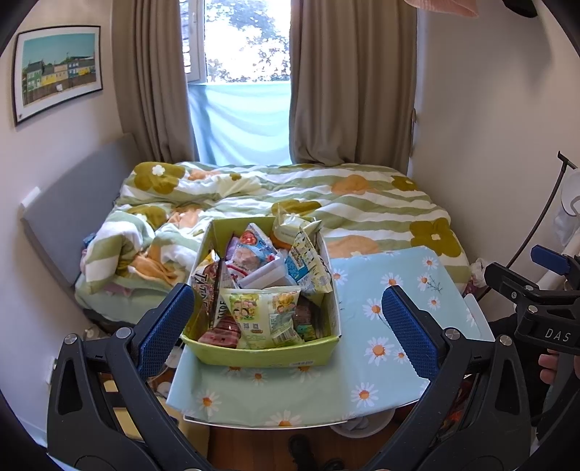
Q1. Which is nearer to us in this shot, the surface at (148, 262) or the box @ (268, 353)?
A1. The box @ (268, 353)

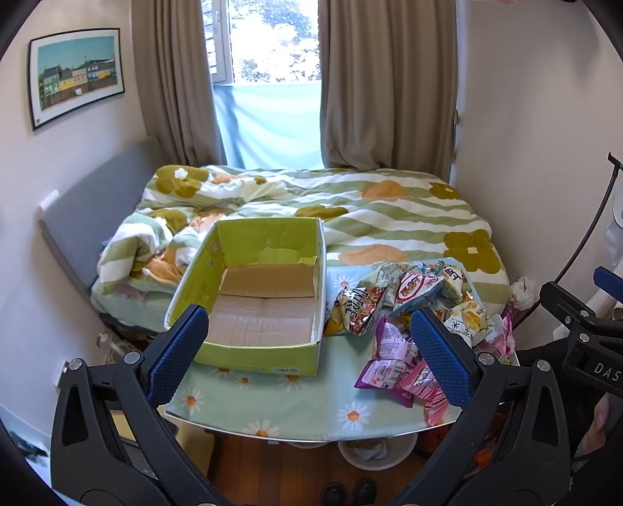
Q2. Which is nearer to us in this shot, the box @ (265, 296) or the surface at (391, 50)?
A2. The box @ (265, 296)

